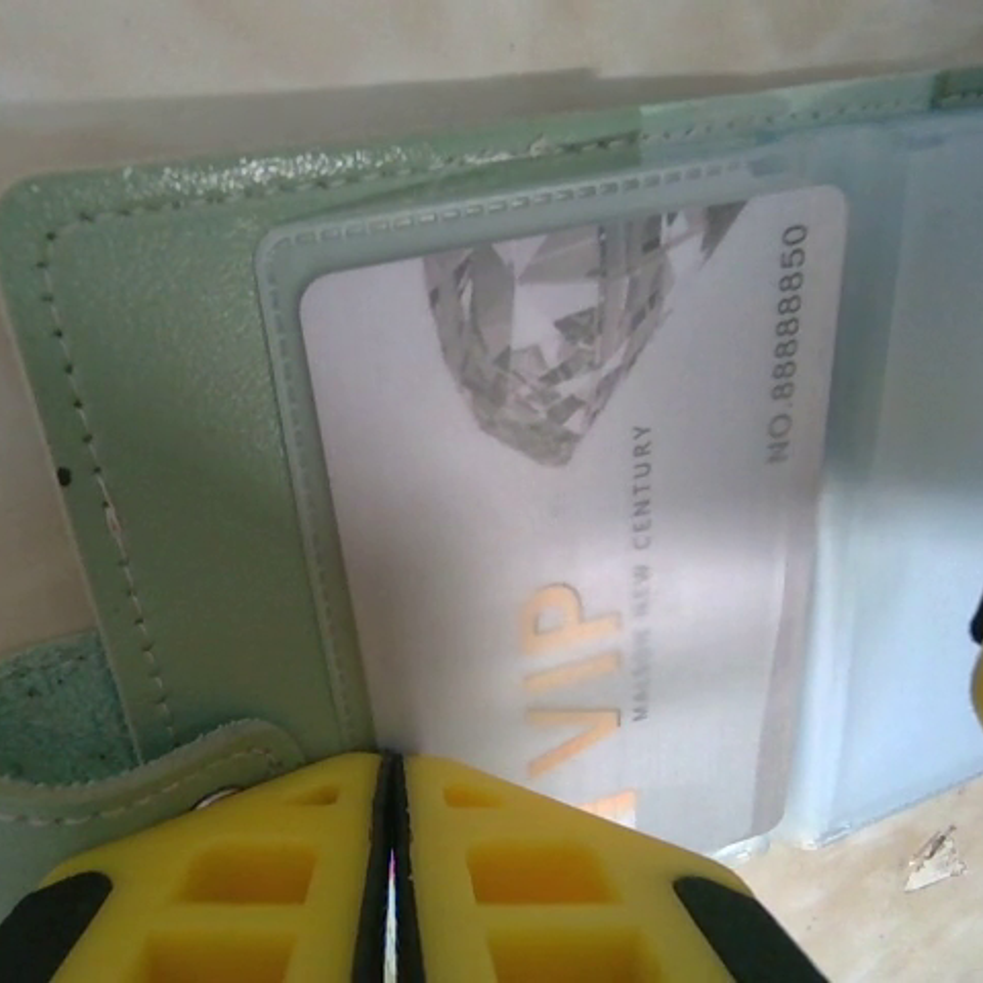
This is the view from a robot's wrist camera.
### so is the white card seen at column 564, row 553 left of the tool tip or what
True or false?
false

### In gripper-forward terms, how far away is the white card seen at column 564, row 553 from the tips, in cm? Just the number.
0.7

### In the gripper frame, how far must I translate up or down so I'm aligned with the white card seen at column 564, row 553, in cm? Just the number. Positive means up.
2.8

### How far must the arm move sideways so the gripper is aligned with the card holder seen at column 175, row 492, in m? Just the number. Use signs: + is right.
-0.019

